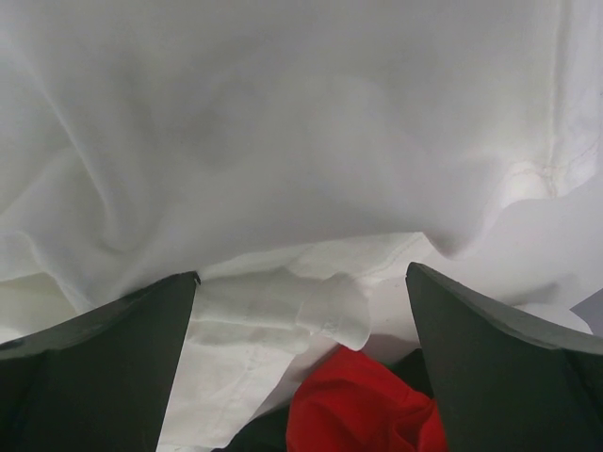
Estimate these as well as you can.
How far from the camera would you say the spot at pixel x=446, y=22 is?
10.7 centimetres, roughly.

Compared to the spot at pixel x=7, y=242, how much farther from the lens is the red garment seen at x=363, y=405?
Depth difference is 11.5 centimetres.

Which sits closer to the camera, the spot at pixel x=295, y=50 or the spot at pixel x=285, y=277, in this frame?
the spot at pixel x=295, y=50

